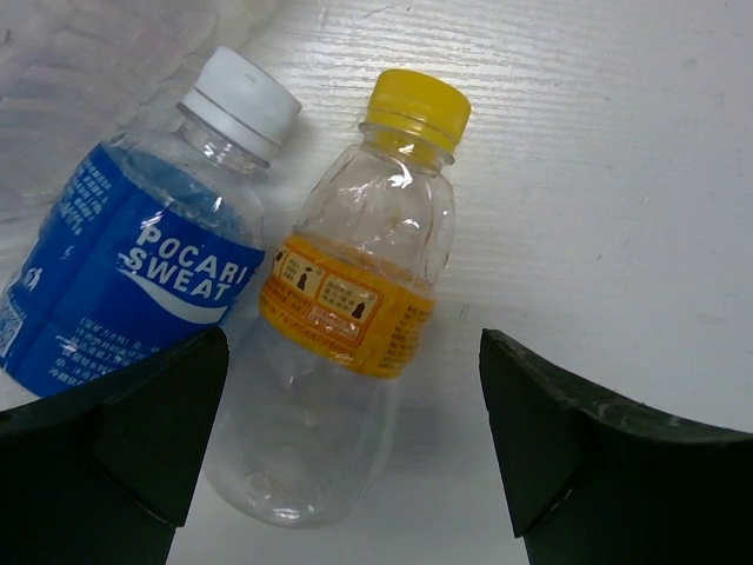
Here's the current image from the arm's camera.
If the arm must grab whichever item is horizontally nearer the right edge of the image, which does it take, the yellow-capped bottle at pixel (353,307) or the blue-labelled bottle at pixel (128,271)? the yellow-capped bottle
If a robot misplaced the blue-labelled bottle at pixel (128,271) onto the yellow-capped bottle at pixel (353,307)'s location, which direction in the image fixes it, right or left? left
